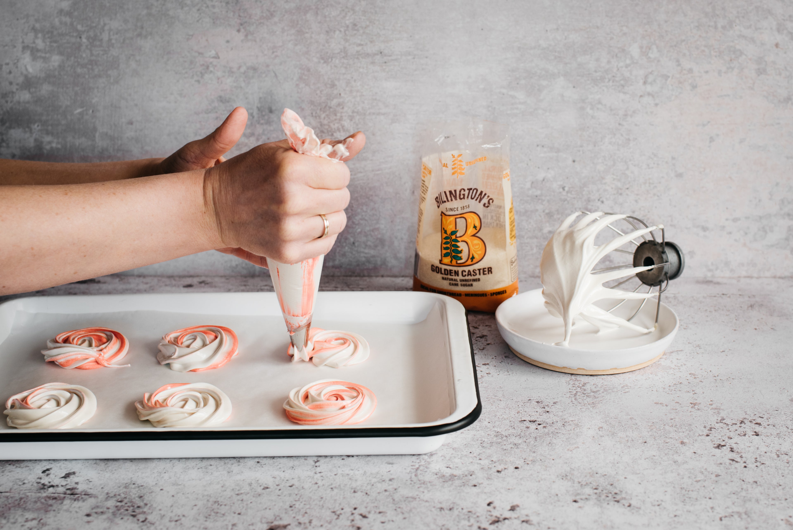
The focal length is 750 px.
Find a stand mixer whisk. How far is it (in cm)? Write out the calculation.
Pixel: (589, 281)
Opposite edges: (543, 287), (679, 249)
Span in the image = √((679 - 543)² + (287 - 249)²) = 141 px
Real span ≈ 12.3 cm
Depth = focal length × real span / span in the image = 750 × 12.3 / 141 = 65.4 cm
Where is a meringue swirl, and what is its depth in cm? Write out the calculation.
Pixel: (185, 405)
Opposite edges: (135, 407), (231, 404)
Span in the image = √((231 - 135)² + (407 - 404)²) = 96 px
Real span ≈ 7.3 cm
Depth = focal length × real span / span in the image = 750 × 7.3 / 96 = 57.0 cm
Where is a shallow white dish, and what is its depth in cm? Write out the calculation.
Pixel: (583, 340)
Opposite edges: (499, 330), (668, 343)
Span in the image = √((668 - 499)² + (343 - 330)²) = 169 px
Real span ≈ 15.0 cm
Depth = focal length × real span / span in the image = 750 × 15.0 / 169 = 66.6 cm
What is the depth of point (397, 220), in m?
0.84
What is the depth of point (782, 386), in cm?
60.5
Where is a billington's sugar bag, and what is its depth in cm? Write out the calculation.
Pixel: (467, 215)
Opposite edges: (465, 121), (469, 307)
Span in the image = √((469 - 465)² + (307 - 121)²) = 186 px
Real span ≈ 18.1 cm
Depth = focal length × real span / span in the image = 750 × 18.1 / 186 = 73.0 cm
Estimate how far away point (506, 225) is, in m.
0.73
